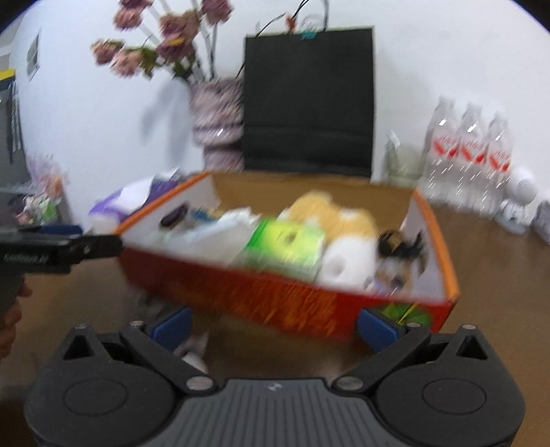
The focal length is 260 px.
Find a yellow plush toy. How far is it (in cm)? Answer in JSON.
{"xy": [314, 208], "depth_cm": 27.2}
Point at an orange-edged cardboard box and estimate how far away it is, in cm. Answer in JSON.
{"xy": [283, 303], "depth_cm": 19.0}
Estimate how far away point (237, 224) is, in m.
0.256
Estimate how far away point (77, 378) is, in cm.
4.5
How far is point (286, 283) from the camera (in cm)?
17.6
